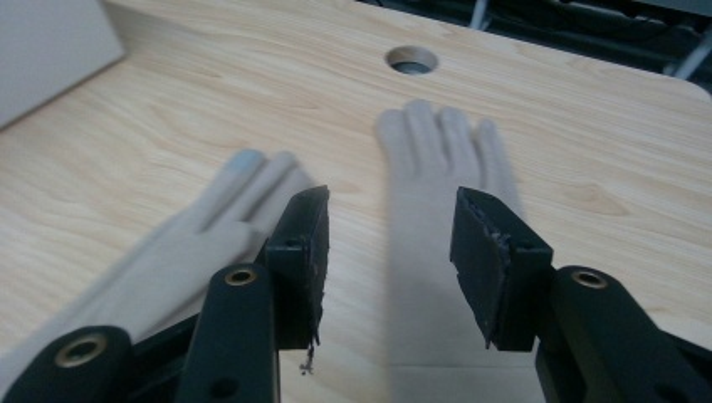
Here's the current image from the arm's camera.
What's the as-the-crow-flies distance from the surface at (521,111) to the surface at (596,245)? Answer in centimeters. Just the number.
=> 12.8
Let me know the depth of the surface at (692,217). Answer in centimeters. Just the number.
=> 23.4
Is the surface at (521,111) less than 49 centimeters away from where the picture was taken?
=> Yes
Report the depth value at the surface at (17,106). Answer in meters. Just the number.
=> 0.275
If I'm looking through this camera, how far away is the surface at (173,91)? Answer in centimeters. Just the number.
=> 30.6
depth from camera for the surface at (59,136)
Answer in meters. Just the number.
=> 0.270
